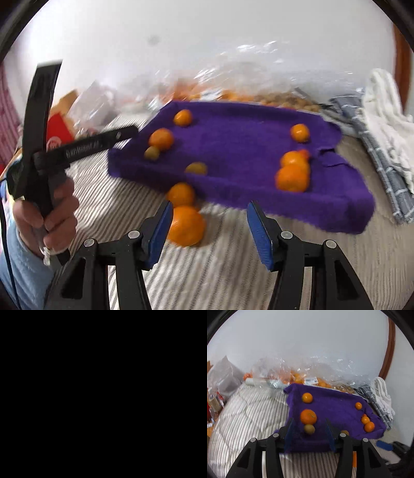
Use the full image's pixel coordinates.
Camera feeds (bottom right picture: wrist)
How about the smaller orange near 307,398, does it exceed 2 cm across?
yes
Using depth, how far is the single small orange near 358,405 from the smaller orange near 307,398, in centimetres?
From the single small orange near 358,405 to the smaller orange near 307,398 it is 22.2 cm.
